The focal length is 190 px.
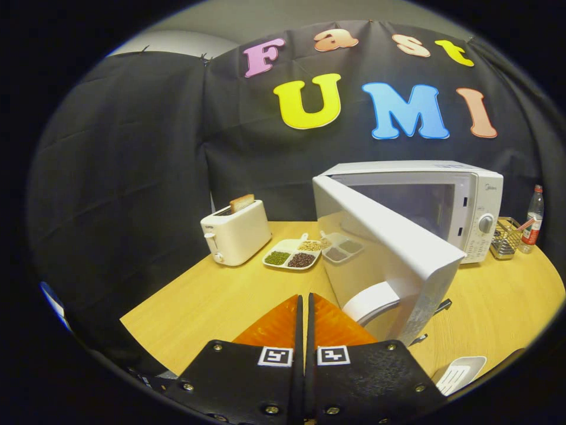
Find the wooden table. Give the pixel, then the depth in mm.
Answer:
(220,301), 387 mm

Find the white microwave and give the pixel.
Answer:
(476,203)

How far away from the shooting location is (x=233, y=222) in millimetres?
513

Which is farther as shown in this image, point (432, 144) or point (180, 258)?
point (180, 258)

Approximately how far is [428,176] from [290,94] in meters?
0.740

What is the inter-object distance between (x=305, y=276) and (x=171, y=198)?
0.713 m

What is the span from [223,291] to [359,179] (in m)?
0.425

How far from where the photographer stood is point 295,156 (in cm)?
79.9

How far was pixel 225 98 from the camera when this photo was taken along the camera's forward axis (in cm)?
81.0

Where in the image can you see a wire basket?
(506, 238)

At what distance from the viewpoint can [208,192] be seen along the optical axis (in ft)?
3.148

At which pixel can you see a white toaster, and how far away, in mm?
(236, 236), 521 mm

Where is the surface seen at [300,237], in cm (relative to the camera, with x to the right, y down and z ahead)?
(5.9, 10.0, 66.3)

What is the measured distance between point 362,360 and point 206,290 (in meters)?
0.479

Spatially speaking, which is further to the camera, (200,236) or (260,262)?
(200,236)

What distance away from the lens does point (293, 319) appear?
0.103 metres

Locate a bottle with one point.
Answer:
(530,235)

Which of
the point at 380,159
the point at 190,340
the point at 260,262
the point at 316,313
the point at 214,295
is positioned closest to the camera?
the point at 316,313

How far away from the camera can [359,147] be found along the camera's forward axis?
694mm

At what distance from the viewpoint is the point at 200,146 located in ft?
2.893

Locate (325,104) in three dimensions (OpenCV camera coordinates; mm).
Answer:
(162, -530, 683)

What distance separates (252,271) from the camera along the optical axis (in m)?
0.499
